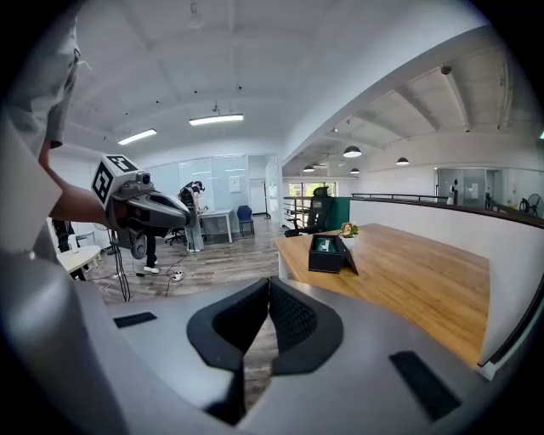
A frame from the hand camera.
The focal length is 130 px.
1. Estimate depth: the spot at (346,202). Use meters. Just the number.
1.5
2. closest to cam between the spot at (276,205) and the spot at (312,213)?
spot at (312,213)
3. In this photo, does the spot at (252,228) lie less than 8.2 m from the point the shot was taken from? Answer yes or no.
yes
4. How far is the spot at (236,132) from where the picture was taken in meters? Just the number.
3.4
